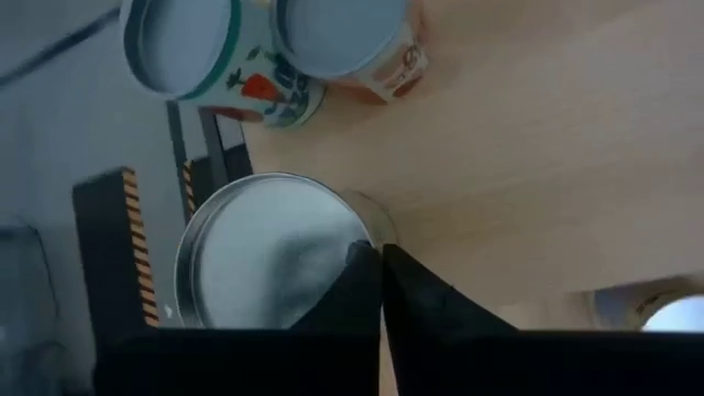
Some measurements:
[request] From the tips of the fingers, how far is it to the carrot can at column 350, row 42 in centimeters?
[reply] 9.9
